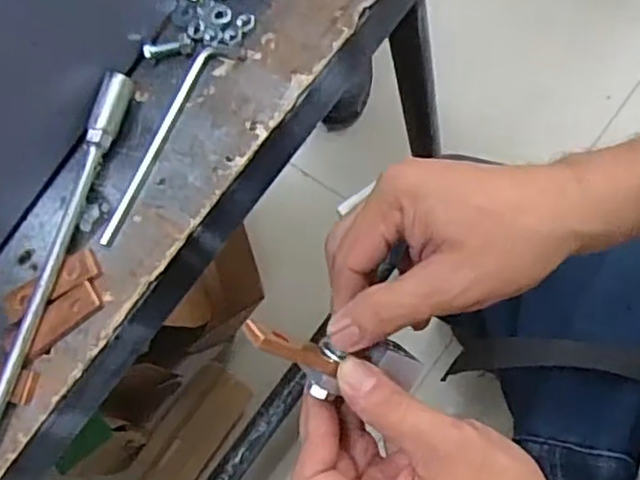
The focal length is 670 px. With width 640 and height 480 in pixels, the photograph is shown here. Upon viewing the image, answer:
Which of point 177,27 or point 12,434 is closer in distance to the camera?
point 12,434

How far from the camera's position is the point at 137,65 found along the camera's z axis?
0.45m

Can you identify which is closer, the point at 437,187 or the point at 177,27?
the point at 437,187

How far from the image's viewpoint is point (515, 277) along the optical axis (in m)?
0.28

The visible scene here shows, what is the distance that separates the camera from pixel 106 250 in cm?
40.6

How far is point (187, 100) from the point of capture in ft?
1.43

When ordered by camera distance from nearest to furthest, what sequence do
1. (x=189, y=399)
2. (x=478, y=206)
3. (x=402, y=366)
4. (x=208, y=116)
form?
(x=478, y=206) < (x=402, y=366) < (x=208, y=116) < (x=189, y=399)

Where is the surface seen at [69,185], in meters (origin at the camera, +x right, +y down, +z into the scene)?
(-0.154, -0.033, 0.435)

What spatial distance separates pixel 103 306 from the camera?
394 millimetres

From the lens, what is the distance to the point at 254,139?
41.1 cm

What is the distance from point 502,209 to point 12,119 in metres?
0.33

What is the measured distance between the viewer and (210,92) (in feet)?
1.42

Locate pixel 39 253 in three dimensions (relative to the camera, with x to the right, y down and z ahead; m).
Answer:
(-0.168, 0.009, 0.422)

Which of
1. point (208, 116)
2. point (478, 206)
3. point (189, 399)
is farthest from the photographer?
point (189, 399)

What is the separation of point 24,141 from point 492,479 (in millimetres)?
362

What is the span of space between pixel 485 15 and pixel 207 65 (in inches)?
34.44

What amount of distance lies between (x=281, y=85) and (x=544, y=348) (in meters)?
0.26

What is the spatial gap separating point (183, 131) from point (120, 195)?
0.06 metres

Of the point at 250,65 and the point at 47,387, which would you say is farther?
the point at 250,65

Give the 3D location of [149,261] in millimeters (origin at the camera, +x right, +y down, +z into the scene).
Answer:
(-98, 13, 399)

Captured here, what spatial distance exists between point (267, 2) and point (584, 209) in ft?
0.85

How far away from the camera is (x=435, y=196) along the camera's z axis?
0.924ft

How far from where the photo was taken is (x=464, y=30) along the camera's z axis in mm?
1197
